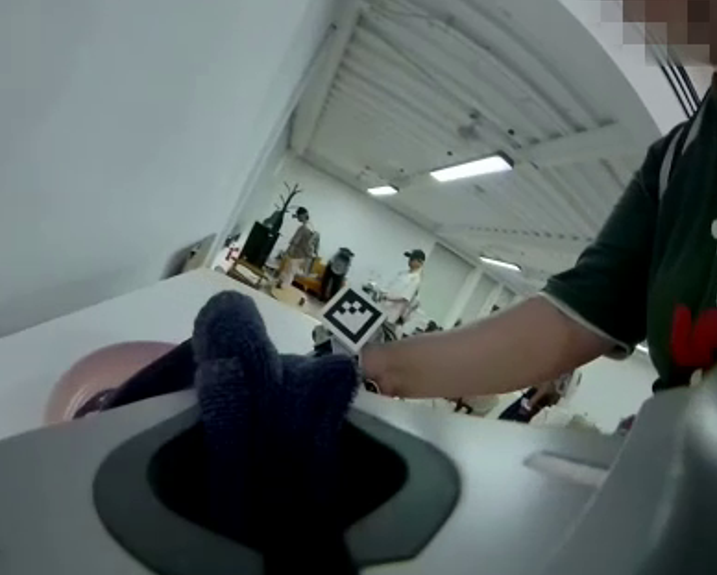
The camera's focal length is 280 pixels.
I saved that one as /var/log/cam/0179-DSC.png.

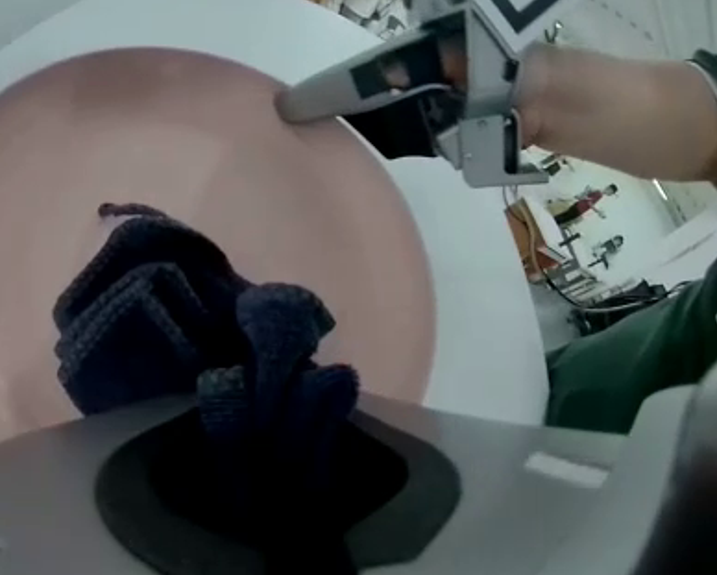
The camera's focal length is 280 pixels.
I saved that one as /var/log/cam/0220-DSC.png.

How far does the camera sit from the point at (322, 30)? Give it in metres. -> 0.375
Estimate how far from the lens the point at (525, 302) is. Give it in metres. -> 0.376
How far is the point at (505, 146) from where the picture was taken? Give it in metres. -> 0.178
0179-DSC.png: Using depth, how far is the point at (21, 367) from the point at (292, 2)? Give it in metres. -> 1.174
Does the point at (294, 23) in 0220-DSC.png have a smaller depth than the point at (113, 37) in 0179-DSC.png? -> No
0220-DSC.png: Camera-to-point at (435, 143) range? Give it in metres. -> 0.187
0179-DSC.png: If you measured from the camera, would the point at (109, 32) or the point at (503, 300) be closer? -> point at (109, 32)
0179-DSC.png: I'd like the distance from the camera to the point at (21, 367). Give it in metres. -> 0.147
